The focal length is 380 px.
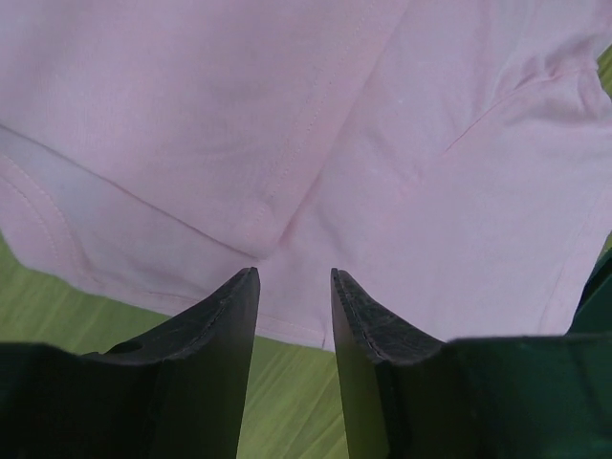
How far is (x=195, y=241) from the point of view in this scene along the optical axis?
0.182 metres

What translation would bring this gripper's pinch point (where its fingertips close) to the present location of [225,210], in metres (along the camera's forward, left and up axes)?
(0.030, 0.034, 0.028)

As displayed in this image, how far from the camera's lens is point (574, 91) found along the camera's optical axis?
0.197 meters

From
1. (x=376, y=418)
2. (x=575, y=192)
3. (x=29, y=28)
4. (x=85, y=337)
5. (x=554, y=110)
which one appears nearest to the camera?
(x=376, y=418)

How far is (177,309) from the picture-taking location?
0.632 ft

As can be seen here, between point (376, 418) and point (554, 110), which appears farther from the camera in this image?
point (554, 110)

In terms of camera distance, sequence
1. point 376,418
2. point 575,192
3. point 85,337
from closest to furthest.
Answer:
point 376,418 < point 85,337 < point 575,192

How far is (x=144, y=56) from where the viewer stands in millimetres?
152

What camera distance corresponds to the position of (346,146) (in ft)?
0.610

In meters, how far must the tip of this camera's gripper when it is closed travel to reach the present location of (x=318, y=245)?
0.053

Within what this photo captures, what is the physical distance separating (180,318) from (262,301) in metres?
0.111

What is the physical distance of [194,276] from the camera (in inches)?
7.42

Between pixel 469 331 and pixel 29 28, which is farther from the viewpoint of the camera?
pixel 469 331

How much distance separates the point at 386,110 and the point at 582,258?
0.602 ft

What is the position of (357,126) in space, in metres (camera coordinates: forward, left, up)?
(0.184, -0.024, 0.053)

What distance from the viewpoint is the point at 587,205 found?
24.4cm

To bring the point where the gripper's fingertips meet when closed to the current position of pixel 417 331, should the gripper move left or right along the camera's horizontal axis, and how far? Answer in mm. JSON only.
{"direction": "right", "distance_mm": 30}

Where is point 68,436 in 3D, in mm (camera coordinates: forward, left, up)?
(39, 25, -21)

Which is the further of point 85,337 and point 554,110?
point 554,110

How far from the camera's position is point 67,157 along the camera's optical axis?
157 millimetres

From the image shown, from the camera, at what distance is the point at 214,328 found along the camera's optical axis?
0.284 feet

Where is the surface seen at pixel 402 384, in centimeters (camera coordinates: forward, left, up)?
(4.8, -1.2, -1.9)

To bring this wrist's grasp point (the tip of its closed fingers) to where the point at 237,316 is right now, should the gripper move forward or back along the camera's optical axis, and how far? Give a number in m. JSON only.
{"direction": "back", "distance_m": 0.040}

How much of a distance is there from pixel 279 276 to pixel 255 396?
0.266ft

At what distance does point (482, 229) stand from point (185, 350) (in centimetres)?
20.5

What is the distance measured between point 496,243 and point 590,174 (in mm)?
76

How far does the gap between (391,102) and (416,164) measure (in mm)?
36
